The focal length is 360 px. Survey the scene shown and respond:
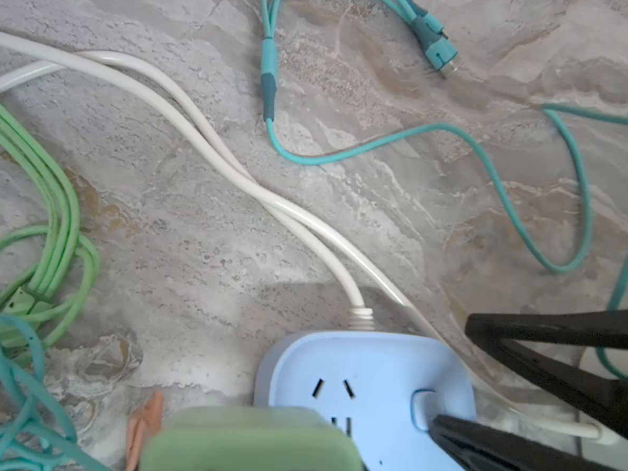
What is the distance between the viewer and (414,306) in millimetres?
202

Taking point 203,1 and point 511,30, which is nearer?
point 203,1

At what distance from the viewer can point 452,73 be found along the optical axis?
25.8 cm

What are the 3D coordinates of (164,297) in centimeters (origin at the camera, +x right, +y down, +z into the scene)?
(-7.2, 2.8, 15.9)

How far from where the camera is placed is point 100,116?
6.55 inches

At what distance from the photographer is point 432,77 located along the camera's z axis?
9.90 inches

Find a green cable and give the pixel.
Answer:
(13,139)

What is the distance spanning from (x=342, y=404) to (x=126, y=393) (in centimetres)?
9.5

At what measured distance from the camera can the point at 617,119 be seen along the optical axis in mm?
303

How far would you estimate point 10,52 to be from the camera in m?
0.157

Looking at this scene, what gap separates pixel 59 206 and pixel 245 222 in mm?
87

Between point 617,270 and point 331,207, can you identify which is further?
point 617,270

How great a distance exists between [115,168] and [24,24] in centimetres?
8.5

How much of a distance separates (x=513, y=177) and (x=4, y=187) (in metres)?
0.289

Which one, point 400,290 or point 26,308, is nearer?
point 26,308

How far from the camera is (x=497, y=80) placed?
0.272 m

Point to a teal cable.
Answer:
(577, 157)

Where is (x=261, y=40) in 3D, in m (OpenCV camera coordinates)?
(-0.032, -0.106, 0.211)

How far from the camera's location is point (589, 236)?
0.264 meters
